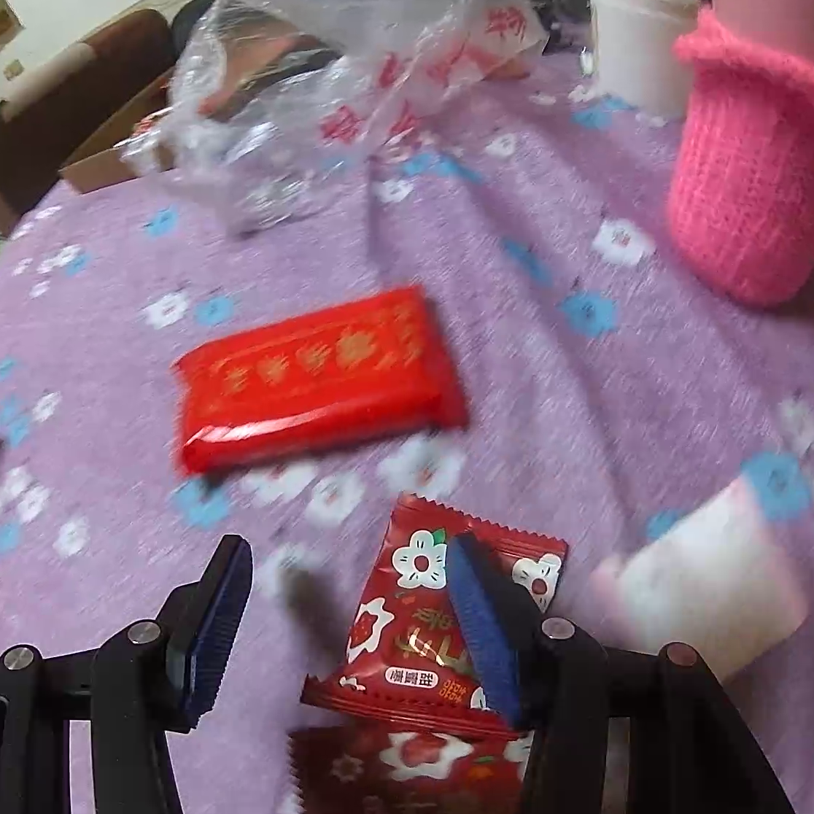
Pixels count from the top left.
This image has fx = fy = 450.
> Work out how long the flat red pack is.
10.0 centimetres.
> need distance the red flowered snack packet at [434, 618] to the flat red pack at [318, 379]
8.3 centimetres.
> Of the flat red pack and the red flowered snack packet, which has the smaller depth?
The red flowered snack packet.
